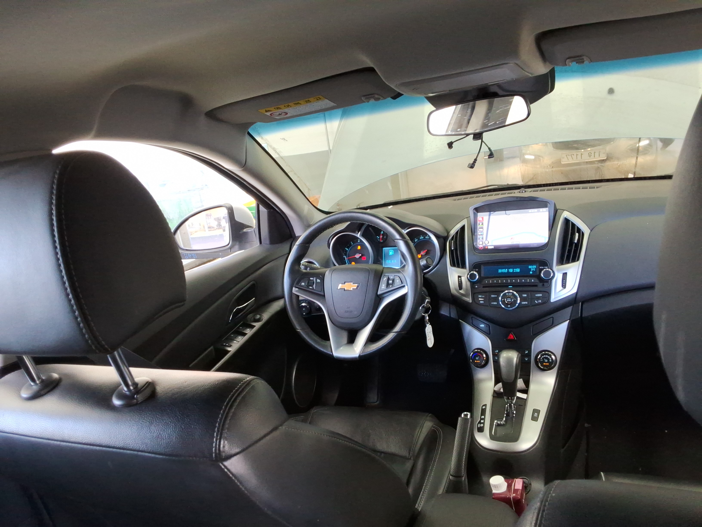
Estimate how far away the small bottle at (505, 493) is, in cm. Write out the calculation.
Endpoints: (519, 478), (519, 516)
Real size ~ 7.9 cm
Size in the image = 516 - 478 = 38 px
Focal length ~ 570 px
Depth = focal length * real size / size in the image = 570 * 7.9 / 38 = 118.5 cm
